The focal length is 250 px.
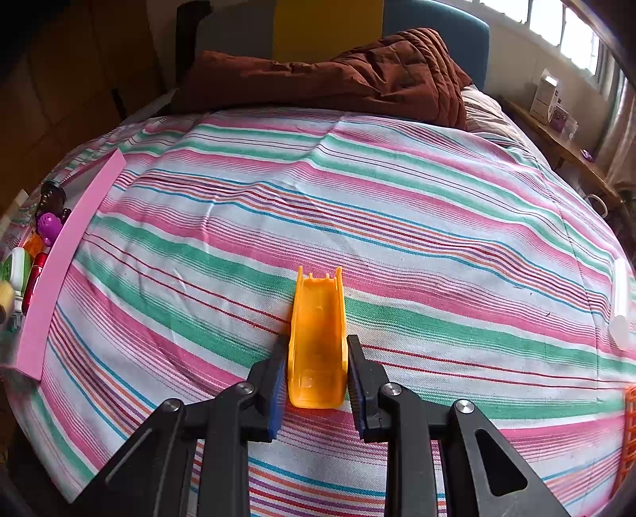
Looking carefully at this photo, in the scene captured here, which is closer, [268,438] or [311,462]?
[268,438]

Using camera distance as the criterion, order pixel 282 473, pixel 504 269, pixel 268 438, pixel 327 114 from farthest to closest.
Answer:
pixel 327 114
pixel 504 269
pixel 282 473
pixel 268 438

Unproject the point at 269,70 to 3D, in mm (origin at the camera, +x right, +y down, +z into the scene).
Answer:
(-68, -300, 254)

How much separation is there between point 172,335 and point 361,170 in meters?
0.204

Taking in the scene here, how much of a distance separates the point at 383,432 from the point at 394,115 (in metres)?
0.371

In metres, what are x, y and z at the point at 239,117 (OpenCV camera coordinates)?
(-0.111, -0.233, 0.287)

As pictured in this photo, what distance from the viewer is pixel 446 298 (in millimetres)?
140

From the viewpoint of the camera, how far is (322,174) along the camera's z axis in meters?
0.204

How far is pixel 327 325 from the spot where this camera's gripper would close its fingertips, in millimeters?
19

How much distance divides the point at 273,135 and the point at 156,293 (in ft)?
0.705

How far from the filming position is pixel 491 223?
178 mm

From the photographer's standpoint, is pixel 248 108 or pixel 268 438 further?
pixel 248 108

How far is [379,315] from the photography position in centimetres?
13.5

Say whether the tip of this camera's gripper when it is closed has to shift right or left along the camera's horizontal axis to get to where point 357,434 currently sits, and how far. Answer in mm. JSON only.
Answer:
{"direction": "right", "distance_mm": 19}

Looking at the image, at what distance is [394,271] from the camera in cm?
15.2

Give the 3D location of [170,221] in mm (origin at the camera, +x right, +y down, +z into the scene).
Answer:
(-121, -47, 173)

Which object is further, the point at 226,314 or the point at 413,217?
the point at 413,217

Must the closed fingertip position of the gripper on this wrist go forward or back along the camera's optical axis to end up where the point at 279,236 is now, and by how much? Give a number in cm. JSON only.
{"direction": "forward", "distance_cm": 3.7}

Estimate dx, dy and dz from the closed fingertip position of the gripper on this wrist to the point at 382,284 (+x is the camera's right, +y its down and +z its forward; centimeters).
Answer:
(3.9, -3.3, 1.7)

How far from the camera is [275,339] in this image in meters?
0.127

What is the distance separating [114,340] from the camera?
115 mm

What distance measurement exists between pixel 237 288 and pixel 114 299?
3.92 inches

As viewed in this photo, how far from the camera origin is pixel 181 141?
0.254 meters

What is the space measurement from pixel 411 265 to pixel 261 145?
200 mm

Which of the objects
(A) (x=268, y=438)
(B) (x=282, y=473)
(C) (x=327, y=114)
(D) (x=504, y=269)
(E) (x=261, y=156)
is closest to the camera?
(A) (x=268, y=438)

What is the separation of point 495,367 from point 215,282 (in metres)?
0.184

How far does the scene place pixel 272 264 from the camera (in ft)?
0.502
